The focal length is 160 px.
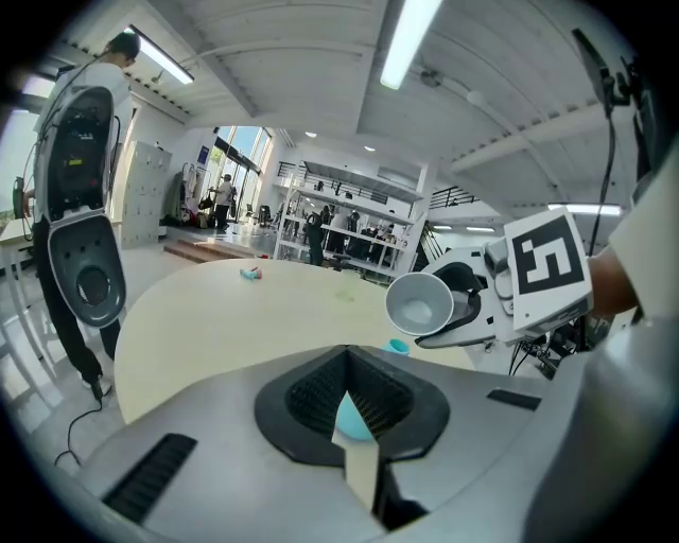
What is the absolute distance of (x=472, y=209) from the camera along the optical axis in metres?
4.173

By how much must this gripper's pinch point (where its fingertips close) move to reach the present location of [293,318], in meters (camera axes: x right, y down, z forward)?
(-0.136, 0.074, 0.282)

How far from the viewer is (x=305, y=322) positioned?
1.278 ft

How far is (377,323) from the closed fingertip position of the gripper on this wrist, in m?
0.403

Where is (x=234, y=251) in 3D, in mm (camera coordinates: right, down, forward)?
(-2051, -334, 2694)

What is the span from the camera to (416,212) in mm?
2581

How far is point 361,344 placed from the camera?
36.7cm

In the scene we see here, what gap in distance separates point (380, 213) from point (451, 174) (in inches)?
72.72

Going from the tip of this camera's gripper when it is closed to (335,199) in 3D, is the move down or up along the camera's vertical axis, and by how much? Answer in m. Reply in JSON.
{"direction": "up", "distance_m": 1.028}

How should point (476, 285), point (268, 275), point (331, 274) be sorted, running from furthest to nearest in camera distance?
point (331, 274) → point (268, 275) → point (476, 285)

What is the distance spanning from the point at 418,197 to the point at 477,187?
5.827 feet

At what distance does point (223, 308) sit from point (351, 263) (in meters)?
2.018

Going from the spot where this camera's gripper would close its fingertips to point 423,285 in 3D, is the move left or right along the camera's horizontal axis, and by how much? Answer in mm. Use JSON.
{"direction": "right", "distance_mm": 89}

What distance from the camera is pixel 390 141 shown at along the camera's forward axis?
90.44 inches

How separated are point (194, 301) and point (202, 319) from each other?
7.9 centimetres

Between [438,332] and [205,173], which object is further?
[205,173]

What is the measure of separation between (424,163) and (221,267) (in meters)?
3.327

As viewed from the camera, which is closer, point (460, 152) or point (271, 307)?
point (271, 307)

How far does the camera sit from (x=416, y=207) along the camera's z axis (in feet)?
8.443

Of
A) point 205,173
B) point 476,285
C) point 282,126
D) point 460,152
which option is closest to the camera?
point 476,285

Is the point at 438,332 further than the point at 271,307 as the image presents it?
No

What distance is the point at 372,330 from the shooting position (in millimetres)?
441

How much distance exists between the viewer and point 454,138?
5.607ft

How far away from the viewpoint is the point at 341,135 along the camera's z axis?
2.283 metres

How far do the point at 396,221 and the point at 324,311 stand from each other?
2.407 m

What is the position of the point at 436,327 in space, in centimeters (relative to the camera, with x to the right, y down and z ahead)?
(10.5, 6.5, 15.9)

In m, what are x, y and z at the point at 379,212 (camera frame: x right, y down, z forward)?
(0.520, -0.821, 2.206)
